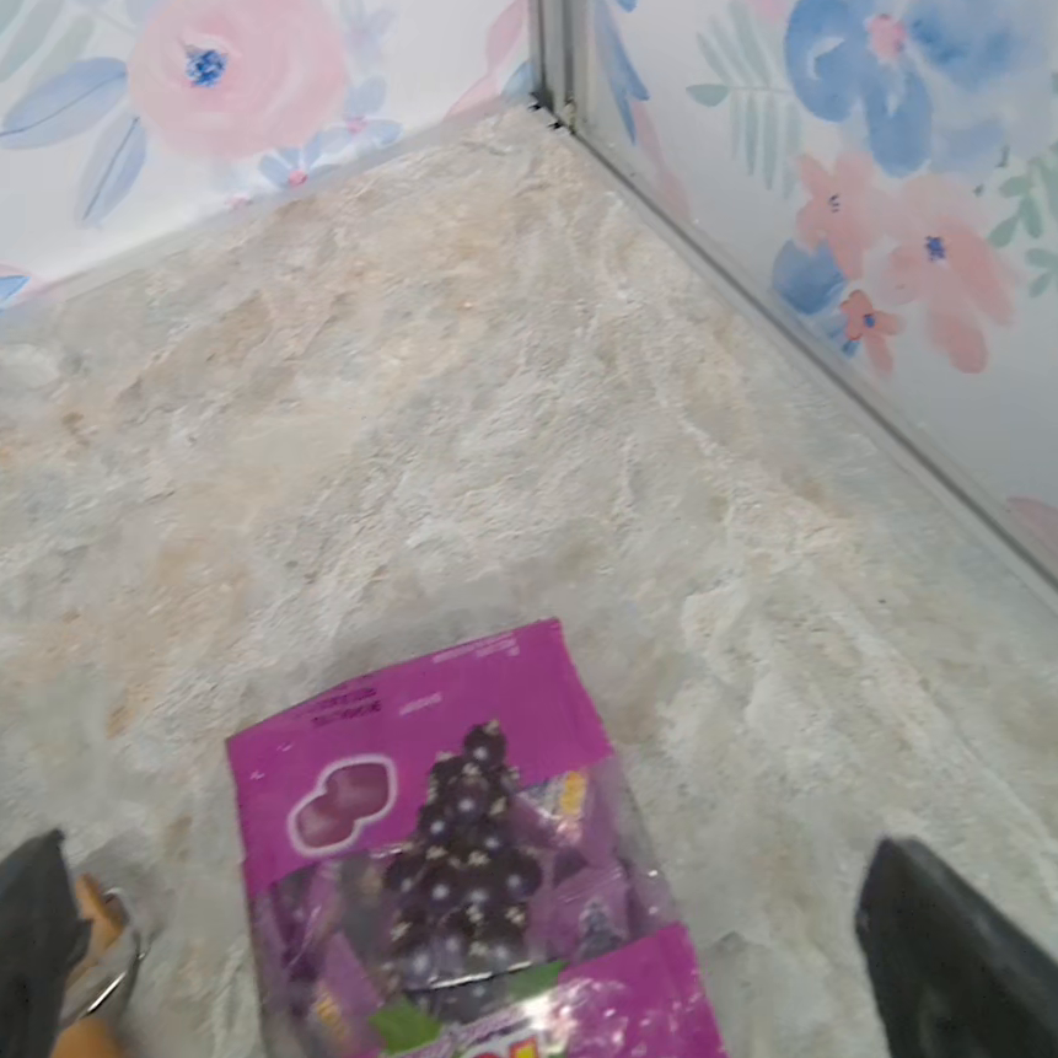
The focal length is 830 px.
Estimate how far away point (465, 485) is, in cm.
44.6
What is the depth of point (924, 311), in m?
0.398
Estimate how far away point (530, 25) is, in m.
0.621
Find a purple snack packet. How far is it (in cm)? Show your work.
Pixel: (484, 997)
Opposite edges: (255, 944), (661, 882)
Span in pixels = √((661 − 255)² + (944 − 882)²) = 411 px
Real span ≈ 13.5 cm
Depth = focal length × real span ÷ span in pixels = 830 × 13.5 ÷ 411 = 27.3 cm
